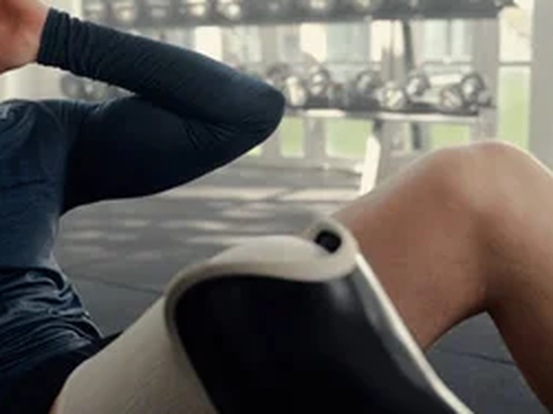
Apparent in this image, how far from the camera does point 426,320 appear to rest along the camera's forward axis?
760 millimetres

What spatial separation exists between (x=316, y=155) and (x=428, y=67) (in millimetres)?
700

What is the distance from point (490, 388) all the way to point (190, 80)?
0.97 metres

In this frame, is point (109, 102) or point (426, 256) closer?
point (426, 256)

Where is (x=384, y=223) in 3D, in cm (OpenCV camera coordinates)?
(8, 1, 75)

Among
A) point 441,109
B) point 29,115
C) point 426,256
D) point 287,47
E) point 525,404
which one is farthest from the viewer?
point 287,47

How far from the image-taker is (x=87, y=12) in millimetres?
4653

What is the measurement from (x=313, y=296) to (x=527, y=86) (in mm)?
4028

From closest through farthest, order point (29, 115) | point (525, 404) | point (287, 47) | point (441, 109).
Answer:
point (29, 115)
point (525, 404)
point (441, 109)
point (287, 47)

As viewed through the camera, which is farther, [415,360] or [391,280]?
[391,280]

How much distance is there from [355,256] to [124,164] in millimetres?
538

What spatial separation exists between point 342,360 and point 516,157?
1.07 ft

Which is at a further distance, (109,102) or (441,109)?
(441,109)

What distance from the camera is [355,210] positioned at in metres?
0.78

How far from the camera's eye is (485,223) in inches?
29.1

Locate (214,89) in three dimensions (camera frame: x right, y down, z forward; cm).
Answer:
(-7, -13, 105)

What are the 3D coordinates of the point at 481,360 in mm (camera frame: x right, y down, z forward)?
(383, 291, 1917)

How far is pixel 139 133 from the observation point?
1.02 metres

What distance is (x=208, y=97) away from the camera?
1.04m

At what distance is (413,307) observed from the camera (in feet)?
2.46

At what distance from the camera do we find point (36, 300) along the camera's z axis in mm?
838

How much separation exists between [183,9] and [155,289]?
2165 millimetres

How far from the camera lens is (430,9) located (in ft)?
12.3
